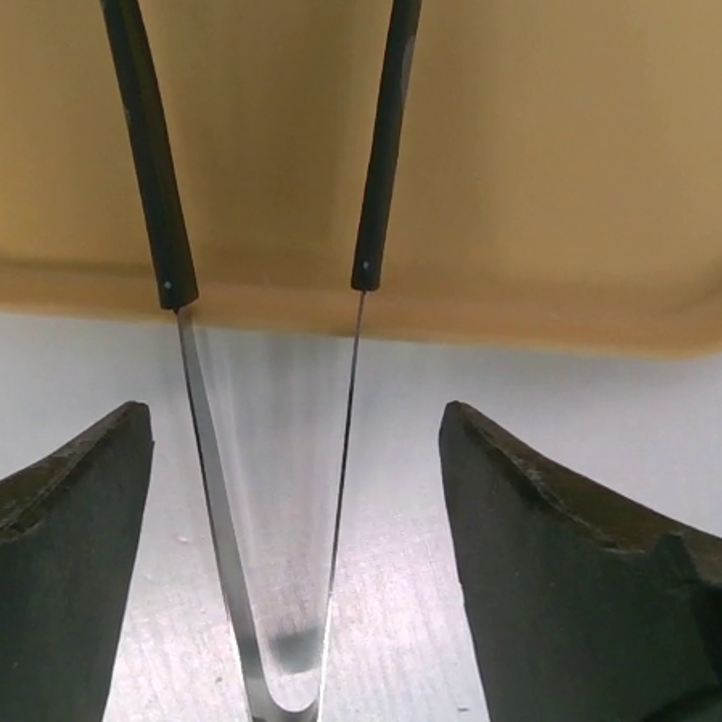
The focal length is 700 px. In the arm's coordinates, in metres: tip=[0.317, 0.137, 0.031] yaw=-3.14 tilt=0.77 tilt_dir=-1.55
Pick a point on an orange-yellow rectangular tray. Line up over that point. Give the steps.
Orange-yellow rectangular tray: at (635, 74)
Going straight down, the gripper lands at: (299, 389)
Offset right in the picture ≈ 0.080 m
Offset up in the picture ≈ 0.076 m
Picture right, in the arm's axes = (cos(yaw), sin(yaw)) = (cos(-3.14), sin(-3.14)) = (-1.000, -0.002)
Picture up, in the arm's axes = (-sin(yaw), cos(yaw)) = (0.002, -1.000)
Move = offset right × picture right + offset up × picture up = 0.080 × (-1.000, -0.002) + 0.076 × (0.002, -1.000) = (-0.080, -0.076) m
New position = tip + move = (0.317, 0.137) + (-0.080, -0.076) = (0.237, 0.061) m
Length of the move = √((-0.080)² + (-0.076)²) = 0.110 m
Lined up already (within 0.02 m)? 0.110 ≥ 0.02, so no
